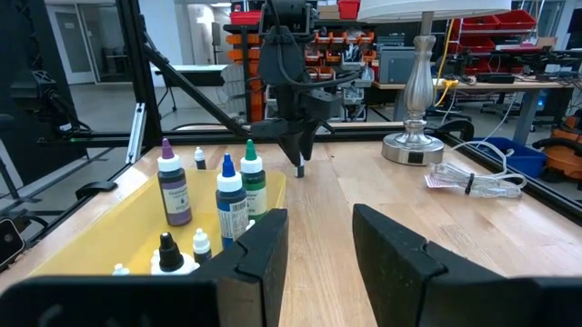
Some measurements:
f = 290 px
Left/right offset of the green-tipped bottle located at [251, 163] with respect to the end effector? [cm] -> Left by 6.2 centimetres
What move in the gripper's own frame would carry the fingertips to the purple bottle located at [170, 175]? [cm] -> Left by 16.7 centimetres, down by 8.9 centimetres and forward by 24.9 centimetres
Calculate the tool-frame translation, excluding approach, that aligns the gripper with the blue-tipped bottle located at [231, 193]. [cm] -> Left by 7.7 centimetres and down by 8.5 centimetres
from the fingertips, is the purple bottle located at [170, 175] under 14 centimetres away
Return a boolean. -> False
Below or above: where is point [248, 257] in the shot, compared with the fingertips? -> Below
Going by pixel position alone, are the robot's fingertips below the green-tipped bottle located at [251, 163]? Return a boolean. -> True
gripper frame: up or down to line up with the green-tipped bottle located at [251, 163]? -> Down
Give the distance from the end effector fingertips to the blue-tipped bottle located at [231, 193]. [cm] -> 22.2 centimetres
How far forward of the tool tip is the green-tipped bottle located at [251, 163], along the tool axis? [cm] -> 24.5 centimetres
